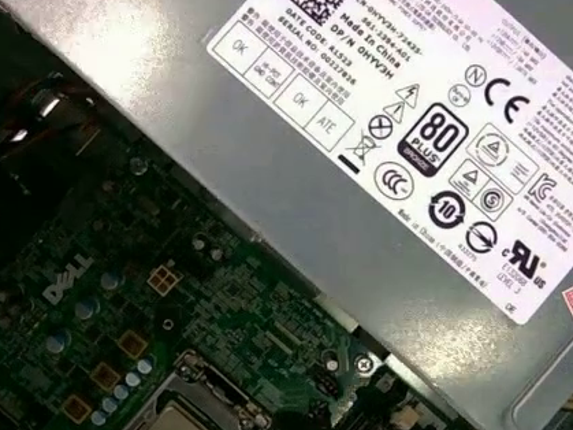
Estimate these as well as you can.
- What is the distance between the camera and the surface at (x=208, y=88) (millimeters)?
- Maybe 98mm.
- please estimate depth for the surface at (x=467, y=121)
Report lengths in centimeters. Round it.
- About 10cm.
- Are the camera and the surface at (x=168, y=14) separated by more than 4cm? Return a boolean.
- true
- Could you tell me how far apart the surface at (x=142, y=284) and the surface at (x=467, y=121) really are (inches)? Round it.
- 7in
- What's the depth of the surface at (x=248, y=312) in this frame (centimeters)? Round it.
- About 24cm from the camera.
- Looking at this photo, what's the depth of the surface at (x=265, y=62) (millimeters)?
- It's roughly 99mm from the lens.
